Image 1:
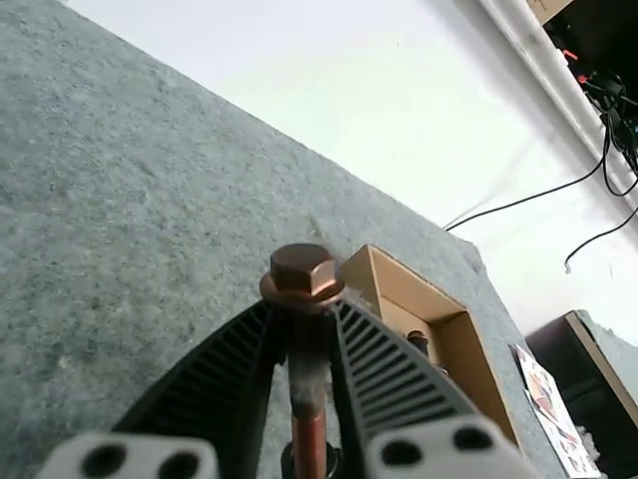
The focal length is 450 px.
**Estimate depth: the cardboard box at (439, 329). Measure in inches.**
18.2

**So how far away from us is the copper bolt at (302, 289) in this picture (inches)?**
4.1

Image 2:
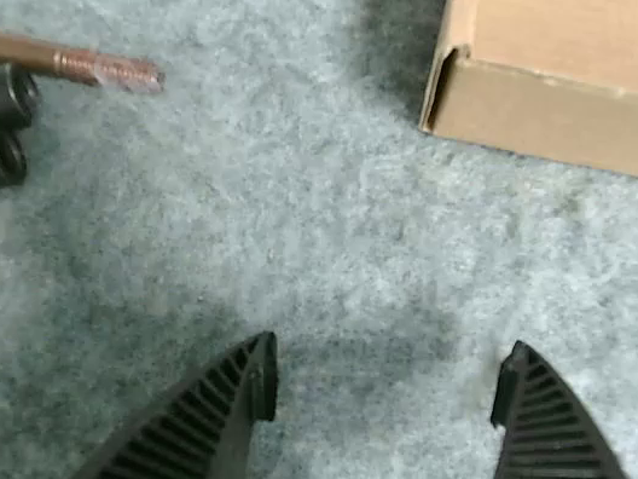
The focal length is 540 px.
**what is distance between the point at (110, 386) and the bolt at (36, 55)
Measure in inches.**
3.7

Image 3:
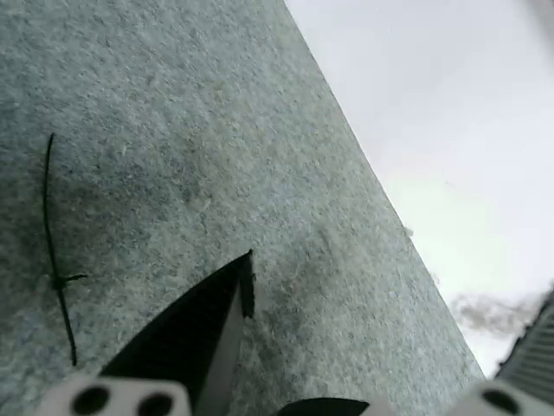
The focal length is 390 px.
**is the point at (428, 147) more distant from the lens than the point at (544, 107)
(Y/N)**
Y.

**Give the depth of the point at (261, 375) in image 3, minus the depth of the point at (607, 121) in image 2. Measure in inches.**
3.9

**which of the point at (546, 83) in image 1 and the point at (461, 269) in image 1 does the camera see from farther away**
point at (461, 269) in image 1

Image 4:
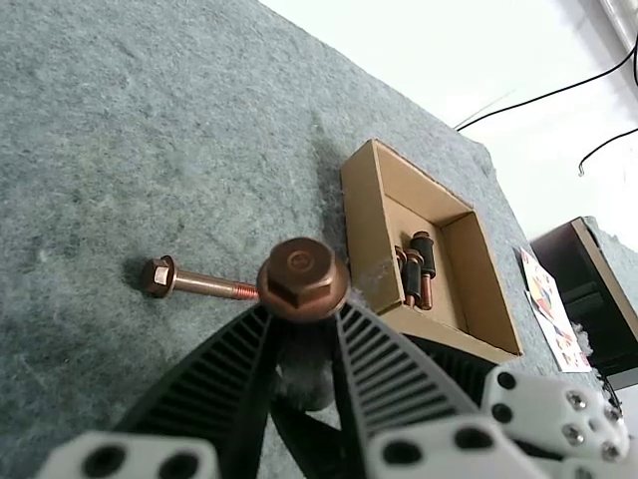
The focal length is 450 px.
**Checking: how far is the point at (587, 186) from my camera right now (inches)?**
36.6

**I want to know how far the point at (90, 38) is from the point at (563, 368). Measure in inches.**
20.9

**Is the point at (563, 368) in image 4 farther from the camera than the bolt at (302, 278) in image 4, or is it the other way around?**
point at (563, 368) in image 4

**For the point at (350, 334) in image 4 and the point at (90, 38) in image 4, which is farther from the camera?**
point at (90, 38) in image 4

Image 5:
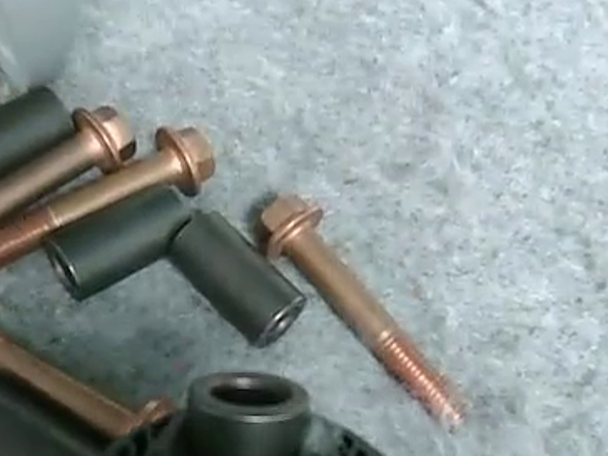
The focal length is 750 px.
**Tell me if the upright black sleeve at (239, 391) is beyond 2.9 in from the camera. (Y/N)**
Y.

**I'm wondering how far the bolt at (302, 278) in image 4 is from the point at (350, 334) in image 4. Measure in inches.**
0.7

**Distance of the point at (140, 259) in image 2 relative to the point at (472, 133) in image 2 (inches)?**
3.7

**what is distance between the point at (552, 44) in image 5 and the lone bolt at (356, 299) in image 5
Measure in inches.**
5.6

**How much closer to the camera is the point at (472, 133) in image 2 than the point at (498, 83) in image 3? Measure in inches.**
9.5

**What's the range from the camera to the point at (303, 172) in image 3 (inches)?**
13.5

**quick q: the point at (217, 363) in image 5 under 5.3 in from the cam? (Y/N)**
N.

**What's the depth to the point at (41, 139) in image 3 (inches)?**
7.2

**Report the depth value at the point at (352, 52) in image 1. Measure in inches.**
18.1

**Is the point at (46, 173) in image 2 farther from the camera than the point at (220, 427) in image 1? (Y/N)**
Y.

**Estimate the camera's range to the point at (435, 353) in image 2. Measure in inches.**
5.4

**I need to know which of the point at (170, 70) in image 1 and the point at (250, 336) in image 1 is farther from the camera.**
point at (170, 70) in image 1

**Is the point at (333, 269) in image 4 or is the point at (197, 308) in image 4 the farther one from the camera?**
point at (197, 308) in image 4

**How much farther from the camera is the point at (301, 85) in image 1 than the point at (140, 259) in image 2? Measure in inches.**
12.9

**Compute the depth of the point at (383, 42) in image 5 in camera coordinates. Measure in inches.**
10.1

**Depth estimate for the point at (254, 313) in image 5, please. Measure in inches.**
6.9

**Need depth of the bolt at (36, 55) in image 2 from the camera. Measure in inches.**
6.0

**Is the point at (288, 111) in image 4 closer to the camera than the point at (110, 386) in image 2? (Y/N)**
N.

